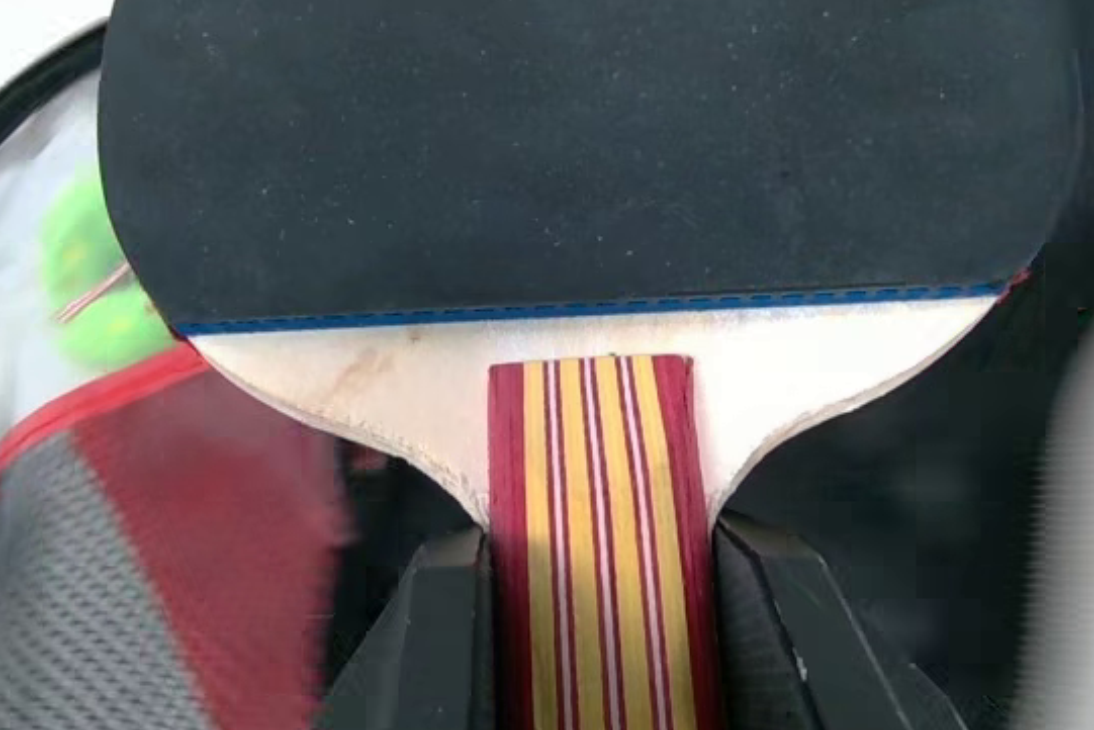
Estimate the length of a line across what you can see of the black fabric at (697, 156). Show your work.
Physical span ≈ 12.9 cm
Edge pixels: (102, 156), (1074, 156)
Apparent span = 1074 - 102 = 972 px
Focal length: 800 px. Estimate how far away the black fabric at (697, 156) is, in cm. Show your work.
Distance = focal length · physical span / apparent span = 800 · 12.9 / 972 = 10.6 cm
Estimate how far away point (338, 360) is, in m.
0.10
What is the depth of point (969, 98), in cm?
10.2
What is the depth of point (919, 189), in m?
0.10
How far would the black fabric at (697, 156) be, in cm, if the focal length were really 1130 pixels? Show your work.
Distance = focal length · physical span / apparent span = 1130 · 12.9 / 972 = 15.0 cm
